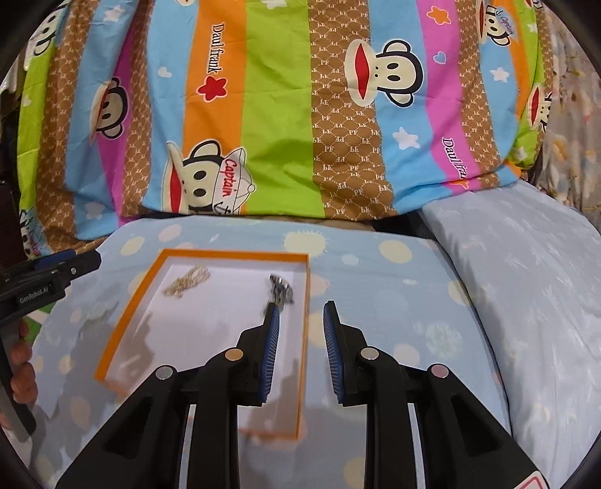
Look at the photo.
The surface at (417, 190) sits 39 centimetres from the camera.
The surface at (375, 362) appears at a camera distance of 7 centimetres.
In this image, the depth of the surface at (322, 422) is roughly 16 centimetres.
